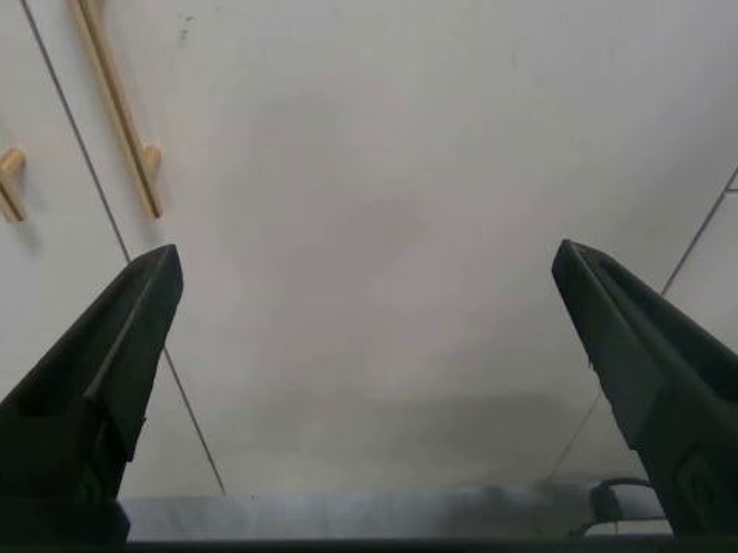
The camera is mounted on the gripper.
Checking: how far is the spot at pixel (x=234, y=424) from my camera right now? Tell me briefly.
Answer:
It's 0.487 metres away.
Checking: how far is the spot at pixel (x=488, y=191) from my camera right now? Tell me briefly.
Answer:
It's 0.310 metres away.
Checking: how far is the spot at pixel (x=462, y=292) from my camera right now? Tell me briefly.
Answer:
It's 0.375 metres away.
